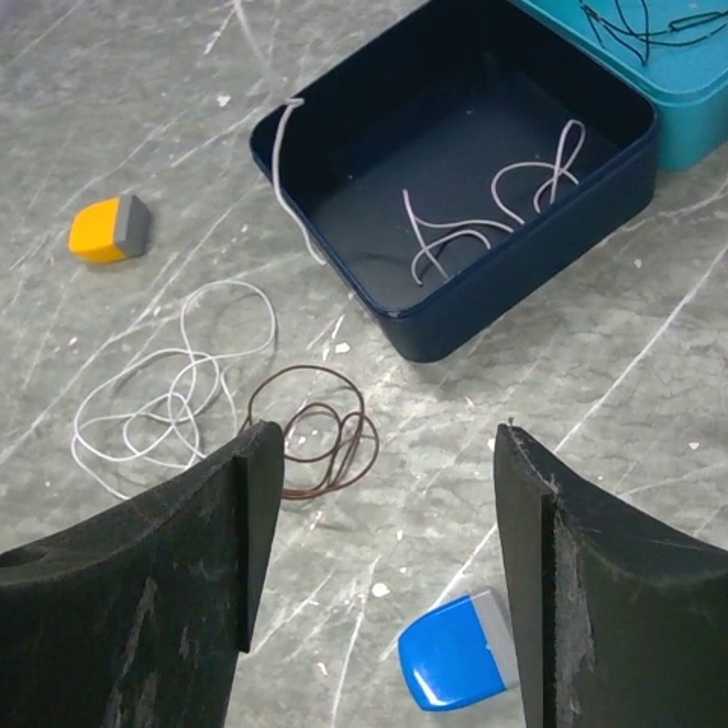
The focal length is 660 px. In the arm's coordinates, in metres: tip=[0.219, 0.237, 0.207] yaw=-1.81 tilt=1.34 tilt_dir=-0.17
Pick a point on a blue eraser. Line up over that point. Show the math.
Blue eraser: at (455, 651)
Going straight down, the gripper lands at: (512, 574)
Gap right in the picture ≈ -0.025 m
Gap up in the picture ≈ -0.036 m
Picture right, in the arm's axes = (cos(yaw), sin(yaw)) = (cos(-1.81), sin(-1.81)) = (-0.237, -0.972)
Picture up, in the arm's axes = (-sin(yaw), cos(yaw)) = (0.972, -0.237)
Move = gap right × picture right + gap up × picture up = -0.025 × (-0.237, -0.972) + (-0.036) × (0.972, -0.237) = (-0.029, 0.033) m
Target = tip + move = (0.219, 0.237) + (-0.029, 0.033) = (0.190, 0.270) m
Distance to move = √((-0.029)² + 0.033²) = 0.044 m
Lined up before moving (within 0.02 m)? 0.044 ≥ 0.02, so no
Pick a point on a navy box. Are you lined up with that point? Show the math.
Navy box: at (446, 105)
Going straight down, the gripper lands at: (512, 574)
Gap right in the picture ≈ -0.023 m
Gap up in the picture ≈ 0.311 m
Picture right, in the arm's axes = (cos(yaw), sin(yaw)) = (cos(-1.81), sin(-1.81)) = (-0.237, -0.972)
Picture up, in the arm's axes = (-sin(yaw), cos(yaw)) = (0.972, -0.237)
Move = gap right × picture right + gap up × picture up = -0.023 × (-0.237, -0.972) + 0.311 × (0.972, -0.237) = (0.308, -0.051) m
Target = tip + move = (0.219, 0.237) + (0.308, -0.051) = (0.527, 0.186) m
Distance to move = √(0.308² + (-0.051)²) = 0.312 m
Lined up (within 0.02 m)? 0.312 ≥ 0.02, so no
